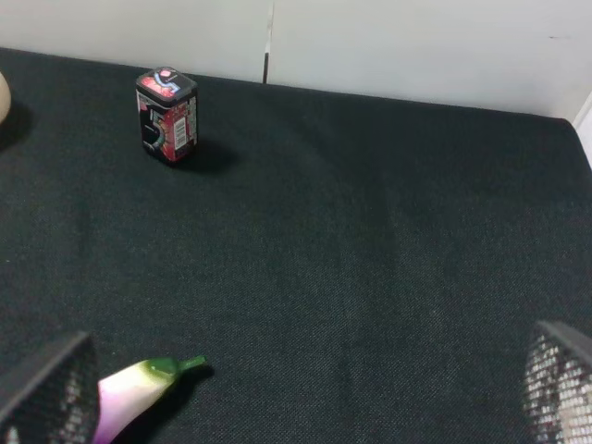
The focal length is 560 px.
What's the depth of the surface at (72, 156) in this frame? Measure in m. About 0.534 metres.
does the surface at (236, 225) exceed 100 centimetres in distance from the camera No.
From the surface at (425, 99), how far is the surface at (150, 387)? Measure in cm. About 48.6 centimetres.
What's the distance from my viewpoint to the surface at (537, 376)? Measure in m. About 0.110 metres.
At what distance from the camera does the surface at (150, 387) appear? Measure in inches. About 14.3 inches.
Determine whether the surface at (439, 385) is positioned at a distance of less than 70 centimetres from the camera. Yes.
